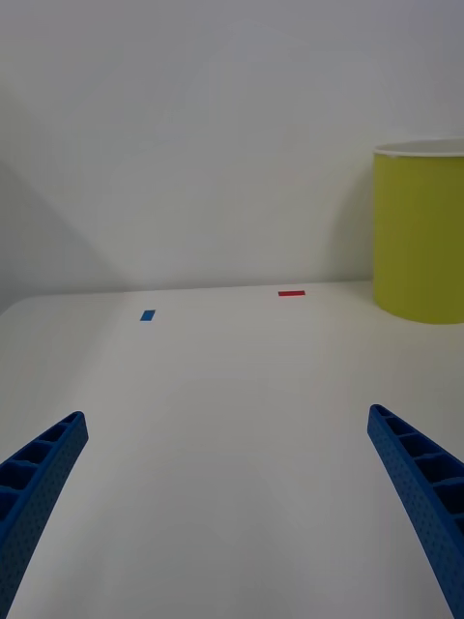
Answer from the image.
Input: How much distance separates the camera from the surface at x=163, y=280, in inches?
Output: Maybe 27.3 in.
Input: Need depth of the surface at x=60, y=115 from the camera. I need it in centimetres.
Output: Around 58.7 cm.
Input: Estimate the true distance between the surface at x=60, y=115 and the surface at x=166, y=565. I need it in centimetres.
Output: Best guess: 62.3 cm.
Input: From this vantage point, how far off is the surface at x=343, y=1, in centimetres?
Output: Depth: 52.2 cm.
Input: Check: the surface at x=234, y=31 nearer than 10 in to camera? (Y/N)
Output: N
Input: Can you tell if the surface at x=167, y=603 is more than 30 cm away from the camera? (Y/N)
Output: N
